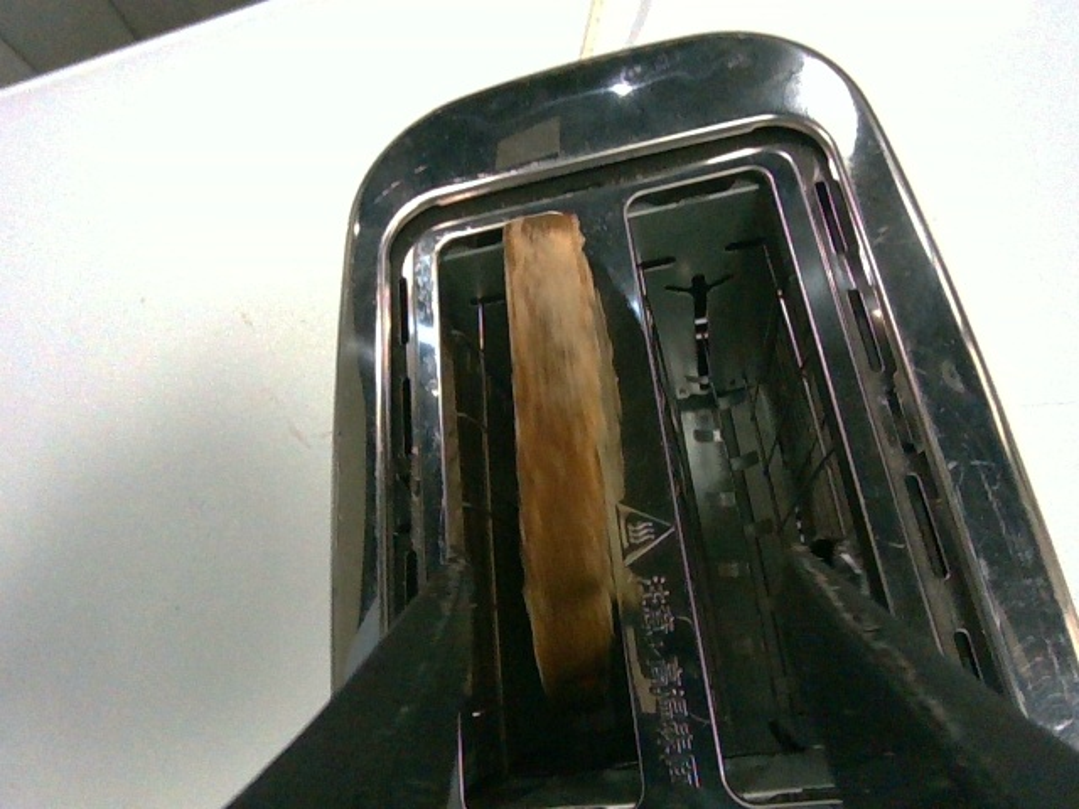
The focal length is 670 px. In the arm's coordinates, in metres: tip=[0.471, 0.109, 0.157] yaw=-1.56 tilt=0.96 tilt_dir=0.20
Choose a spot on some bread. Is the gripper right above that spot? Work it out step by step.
Bread: pixel (562, 489)
Where the gripper would land: (634, 604)
Error right in the picture ≈ -0.010 m
Error up in the picture ≈ 0.017 m
Picture right, in the arm's axes = (cos(yaw), sin(yaw)) = (cos(-1.56), sin(-1.56)) = (0.011, -1.000)
Picture up, in the arm's axes = (-sin(yaw), cos(yaw)) = (1.000, 0.011)
Move = error right × picture right + error up × picture up = -0.010 × (0.011, -1.000) + 0.017 × (1.000, 0.011) = (0.017, 0.010) m
Goal = tip + move = (0.471, 0.109) + (0.017, 0.010) = (0.488, 0.119) m
Distance to move = √(0.017² + 0.010²) = 0.01972 m
Lined up (within 0.02 m)? 0.01972 < 0.02, so yes
